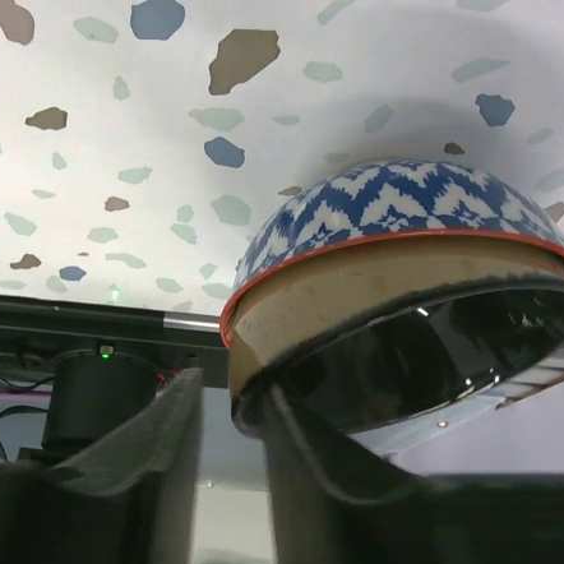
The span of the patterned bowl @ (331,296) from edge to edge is 98 millimetres.
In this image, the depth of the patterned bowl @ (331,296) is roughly 124 millimetres.
